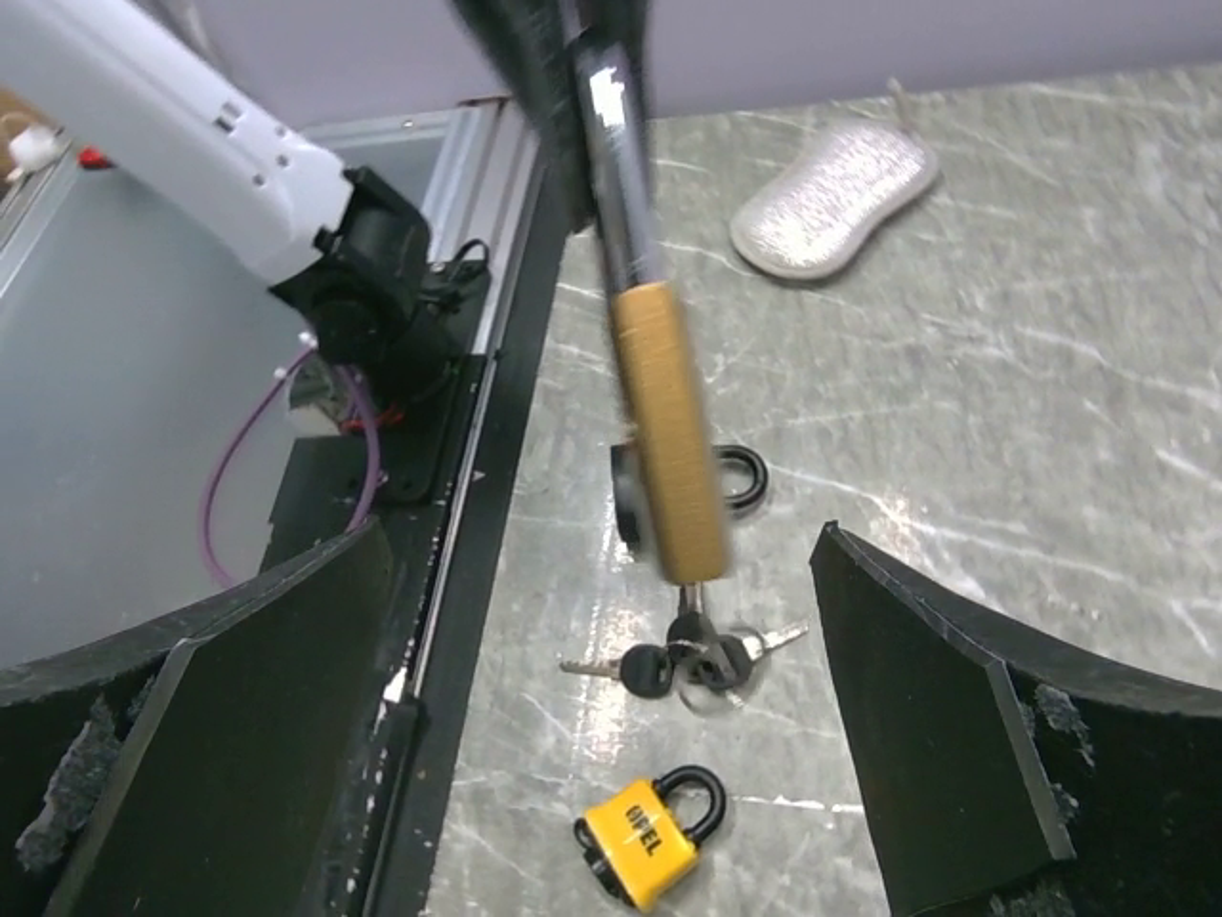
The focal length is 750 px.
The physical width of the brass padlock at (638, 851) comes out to 4.5 cm.
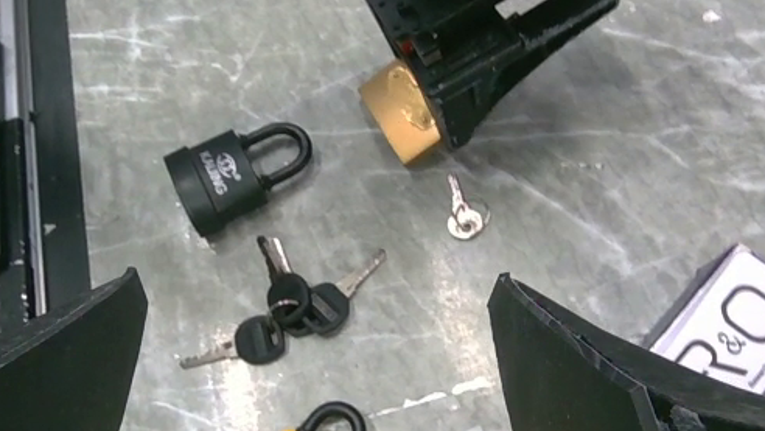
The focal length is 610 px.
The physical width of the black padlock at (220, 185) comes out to 5.1 cm.
